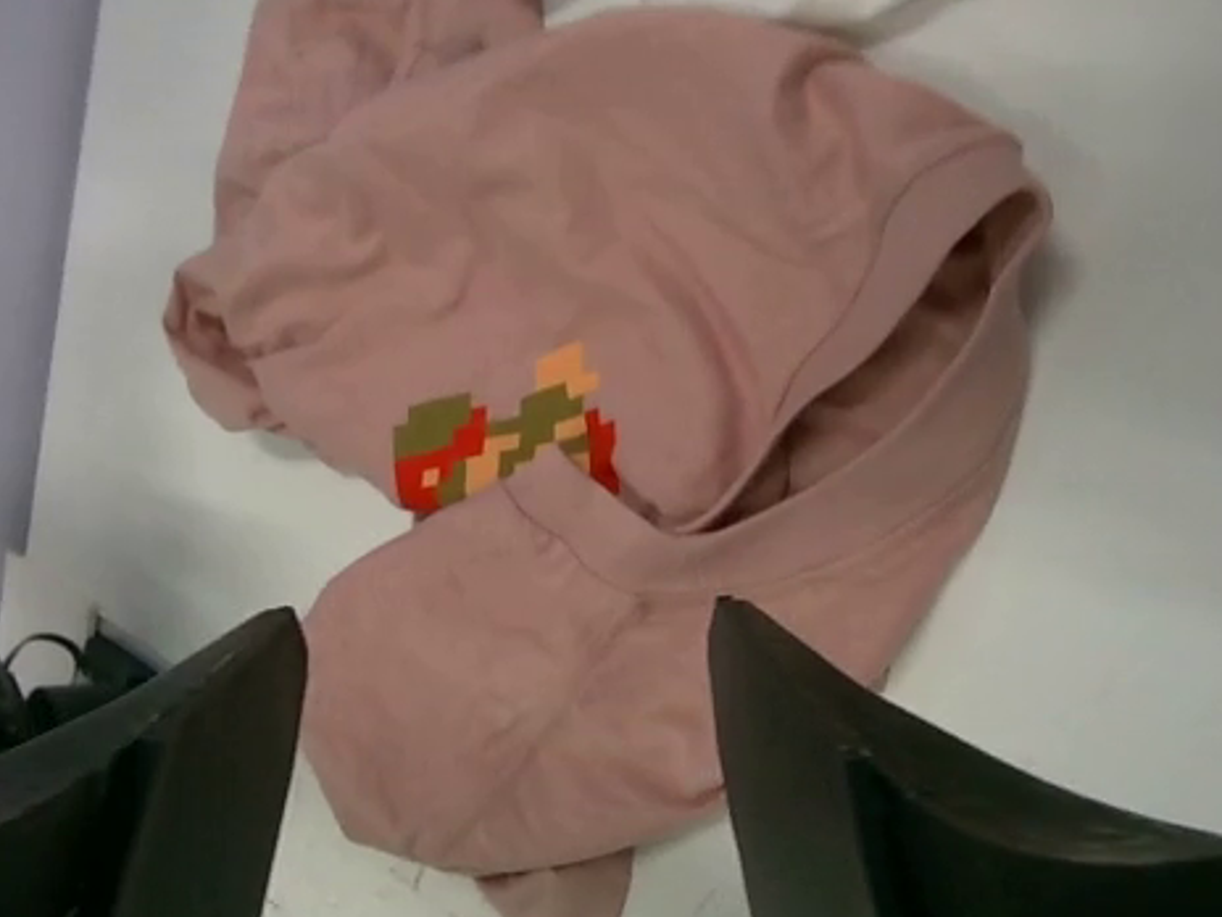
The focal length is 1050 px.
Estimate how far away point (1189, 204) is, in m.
0.240
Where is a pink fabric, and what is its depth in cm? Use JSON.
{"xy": [686, 251], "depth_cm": 32.4}
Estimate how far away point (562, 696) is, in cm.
33.7
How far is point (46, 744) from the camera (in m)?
0.095
